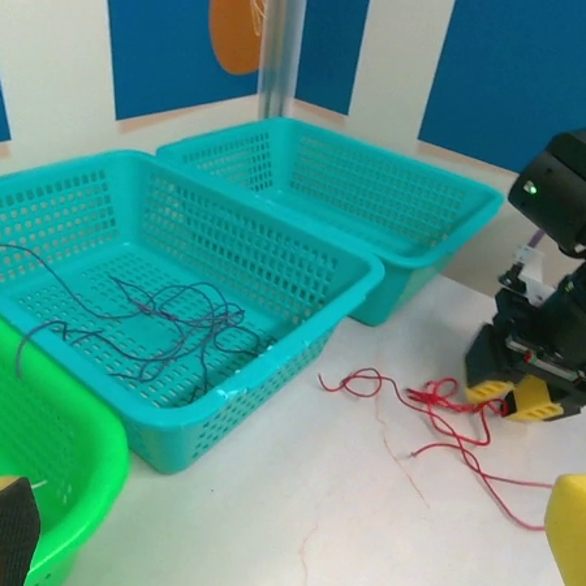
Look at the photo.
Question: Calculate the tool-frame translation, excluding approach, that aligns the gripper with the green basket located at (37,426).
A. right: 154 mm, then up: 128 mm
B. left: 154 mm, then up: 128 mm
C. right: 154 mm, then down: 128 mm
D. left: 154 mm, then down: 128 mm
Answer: D

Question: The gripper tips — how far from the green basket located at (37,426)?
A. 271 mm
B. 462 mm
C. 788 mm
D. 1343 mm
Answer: A

